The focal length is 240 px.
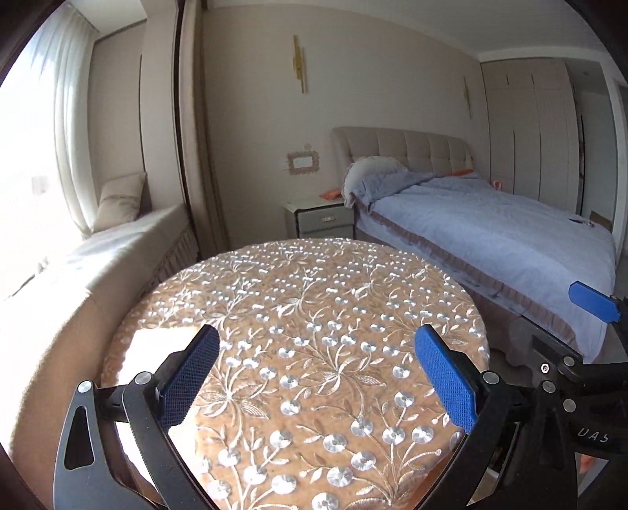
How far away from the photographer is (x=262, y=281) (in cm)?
56.5

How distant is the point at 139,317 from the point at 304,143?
187.7 centimetres

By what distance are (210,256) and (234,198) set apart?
0.60 m

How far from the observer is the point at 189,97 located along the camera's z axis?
109.6 centimetres

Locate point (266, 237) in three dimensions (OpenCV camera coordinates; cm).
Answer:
(-42.7, -22.1, 209.1)

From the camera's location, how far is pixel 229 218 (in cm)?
191.5

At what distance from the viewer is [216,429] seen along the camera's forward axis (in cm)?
22.3

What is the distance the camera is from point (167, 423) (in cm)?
5.5

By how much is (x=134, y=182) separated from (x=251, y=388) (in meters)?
1.56

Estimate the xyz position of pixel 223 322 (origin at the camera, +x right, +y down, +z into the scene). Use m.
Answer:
(-0.172, 0.114, 0.425)

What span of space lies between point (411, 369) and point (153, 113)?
71.13 inches

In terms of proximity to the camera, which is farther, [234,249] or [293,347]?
[234,249]

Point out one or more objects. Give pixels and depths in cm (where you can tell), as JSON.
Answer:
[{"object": "bed", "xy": [509, 242], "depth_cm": 74.9}, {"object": "nightstand", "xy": [320, 219], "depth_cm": 176.4}, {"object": "round table", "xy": [306, 297], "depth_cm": 48.2}, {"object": "window seat", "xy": [118, 251]}]

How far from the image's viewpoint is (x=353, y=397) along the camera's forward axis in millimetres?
263

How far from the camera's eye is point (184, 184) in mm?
1348

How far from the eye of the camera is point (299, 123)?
5.940 feet

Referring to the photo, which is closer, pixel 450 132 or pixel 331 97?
pixel 331 97

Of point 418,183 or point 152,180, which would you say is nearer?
point 152,180
